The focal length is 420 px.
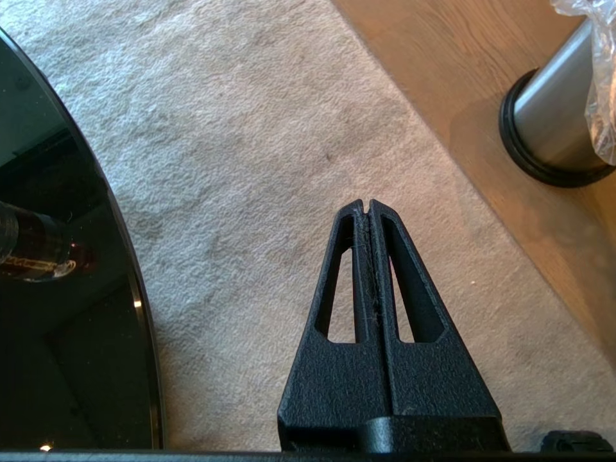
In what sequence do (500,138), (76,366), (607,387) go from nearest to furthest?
(76,366), (607,387), (500,138)

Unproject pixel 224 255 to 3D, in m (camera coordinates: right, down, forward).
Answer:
(-0.141, 0.043, 0.716)

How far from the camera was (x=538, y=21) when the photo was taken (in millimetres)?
798

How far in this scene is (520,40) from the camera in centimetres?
79.0

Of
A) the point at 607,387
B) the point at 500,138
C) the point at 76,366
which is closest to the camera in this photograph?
the point at 76,366

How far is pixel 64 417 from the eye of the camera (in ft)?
0.835

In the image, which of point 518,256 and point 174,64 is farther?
point 174,64

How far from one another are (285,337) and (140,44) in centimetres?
61.8

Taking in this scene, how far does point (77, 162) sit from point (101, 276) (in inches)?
3.23

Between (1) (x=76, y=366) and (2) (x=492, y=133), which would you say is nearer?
(1) (x=76, y=366)

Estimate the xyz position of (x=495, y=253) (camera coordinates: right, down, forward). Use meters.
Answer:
(0.318, 0.038, 0.693)

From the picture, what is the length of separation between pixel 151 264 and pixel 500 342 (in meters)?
0.591

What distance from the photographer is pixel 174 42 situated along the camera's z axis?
2.690 ft

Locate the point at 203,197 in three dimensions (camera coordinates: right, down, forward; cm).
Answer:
(-18.1, -5.8, 74.3)

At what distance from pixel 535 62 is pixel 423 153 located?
295mm

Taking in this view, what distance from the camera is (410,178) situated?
2.404 ft

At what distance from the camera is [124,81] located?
0.807 m

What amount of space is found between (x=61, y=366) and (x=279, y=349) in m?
0.439

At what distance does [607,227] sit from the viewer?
2.278 ft

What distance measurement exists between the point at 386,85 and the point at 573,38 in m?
0.311

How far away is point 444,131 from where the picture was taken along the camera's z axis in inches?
29.66

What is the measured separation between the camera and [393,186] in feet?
2.398

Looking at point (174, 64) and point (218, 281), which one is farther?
point (174, 64)
